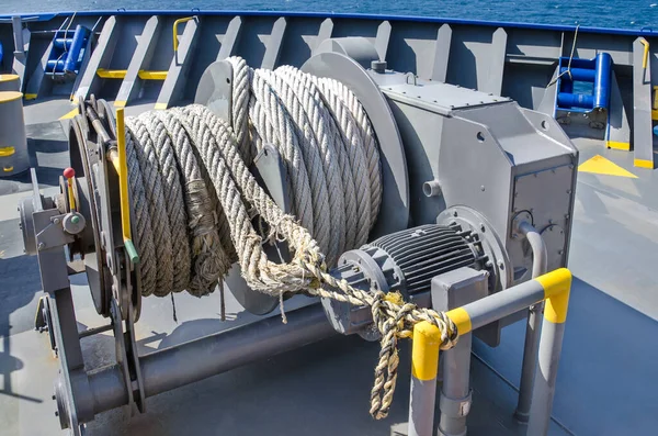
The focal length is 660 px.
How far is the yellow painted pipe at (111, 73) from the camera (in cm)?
780.9
